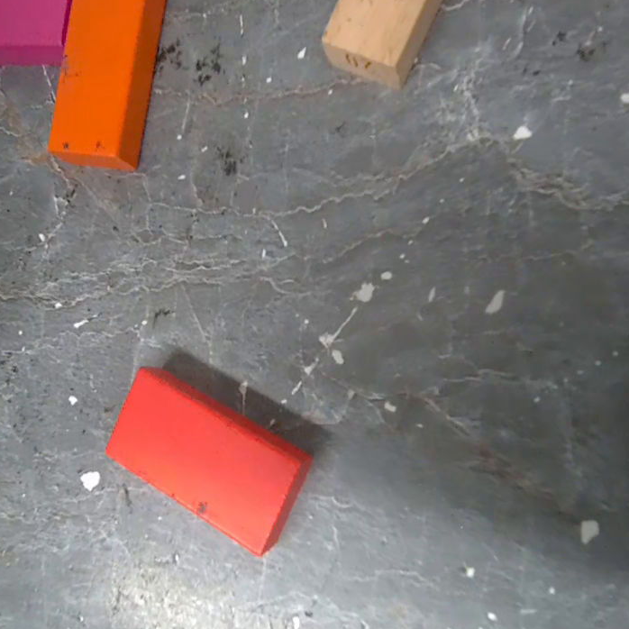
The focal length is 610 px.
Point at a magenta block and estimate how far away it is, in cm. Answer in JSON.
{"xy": [6, 5], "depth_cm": 21.9}
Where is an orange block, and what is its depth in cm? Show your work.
Location: (108, 43)
Opposite edges: (65, 57), (152, 72)
Apparent size = √((152 − 65)² + (72 − 57)²) = 88 px
Physical size ≈ 3.0 cm
Distance from the camera = focal length × physical size / apparent size = 610 × 3.0 / 88 = 20.8 cm
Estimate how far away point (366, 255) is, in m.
0.185
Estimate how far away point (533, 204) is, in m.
0.170
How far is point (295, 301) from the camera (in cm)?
19.2
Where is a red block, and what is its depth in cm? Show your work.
Location: (186, 444)
Opposite edges: (121, 411), (289, 508)
Apparent size = √((289 − 121)² + (508 − 411)²) = 194 px
Physical size ≈ 6.1 cm
Distance from the camera = focal length × physical size / apparent size = 610 × 6.1 / 194 = 19.2 cm
